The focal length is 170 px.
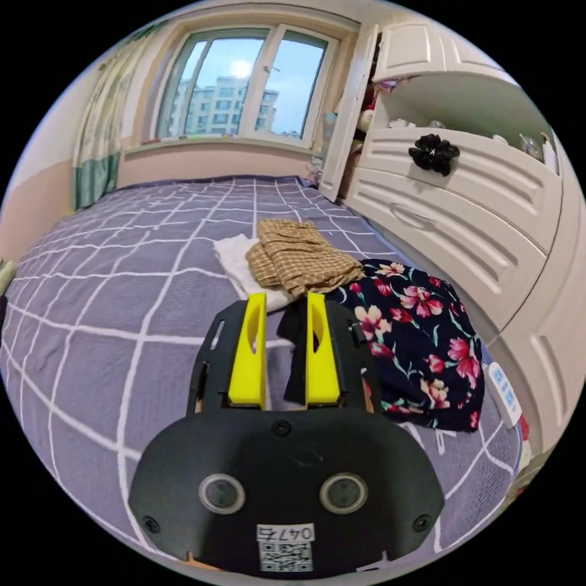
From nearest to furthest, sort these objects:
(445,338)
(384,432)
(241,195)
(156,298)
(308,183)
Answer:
(384,432)
(445,338)
(156,298)
(241,195)
(308,183)

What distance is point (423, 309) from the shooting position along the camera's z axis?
0.937 feet

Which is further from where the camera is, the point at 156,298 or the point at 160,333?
the point at 156,298

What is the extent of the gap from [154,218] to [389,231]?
3.706 ft

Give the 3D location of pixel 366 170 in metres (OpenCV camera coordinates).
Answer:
(0.410, -0.718, 0.776)

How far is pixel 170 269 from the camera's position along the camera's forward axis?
0.365 m

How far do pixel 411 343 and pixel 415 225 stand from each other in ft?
1.840

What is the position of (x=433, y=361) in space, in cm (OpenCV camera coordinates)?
(22.1, 10.4, 20.8)

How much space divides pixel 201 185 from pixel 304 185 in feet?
2.981

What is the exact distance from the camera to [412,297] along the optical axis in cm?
31.1

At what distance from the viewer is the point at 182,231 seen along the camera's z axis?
1.741 feet

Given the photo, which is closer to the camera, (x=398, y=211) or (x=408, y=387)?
(x=408, y=387)

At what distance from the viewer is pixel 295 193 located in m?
1.216

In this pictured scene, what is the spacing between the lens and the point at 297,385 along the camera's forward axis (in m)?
0.229

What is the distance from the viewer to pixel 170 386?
7.39 inches

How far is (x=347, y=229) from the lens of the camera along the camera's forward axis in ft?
2.478

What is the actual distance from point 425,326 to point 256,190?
1.343 metres

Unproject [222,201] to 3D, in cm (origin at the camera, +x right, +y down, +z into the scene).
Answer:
(-42.6, -55.8, 86.5)

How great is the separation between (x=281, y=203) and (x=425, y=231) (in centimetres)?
78.2

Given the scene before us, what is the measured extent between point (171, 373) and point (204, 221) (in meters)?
0.613

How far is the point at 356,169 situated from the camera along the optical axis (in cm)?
86.3

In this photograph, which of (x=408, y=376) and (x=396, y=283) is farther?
(x=396, y=283)

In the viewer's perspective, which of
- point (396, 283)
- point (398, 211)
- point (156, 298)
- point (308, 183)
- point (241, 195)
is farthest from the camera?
point (308, 183)
